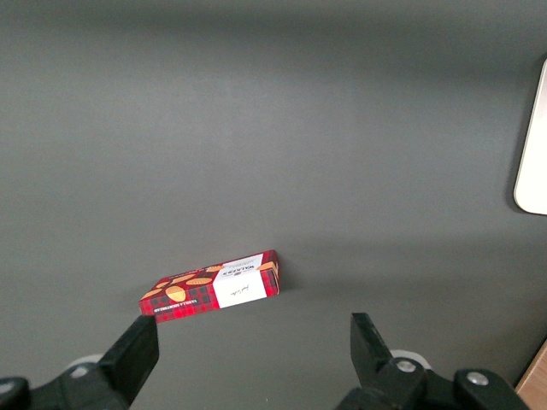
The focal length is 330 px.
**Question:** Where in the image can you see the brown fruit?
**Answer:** I can't see the brown fruit here.

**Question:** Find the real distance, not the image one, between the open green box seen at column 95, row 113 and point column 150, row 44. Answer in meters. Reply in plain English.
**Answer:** I can't spot any open green box.

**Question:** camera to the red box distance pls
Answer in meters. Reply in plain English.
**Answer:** Close to 0.453 meters.

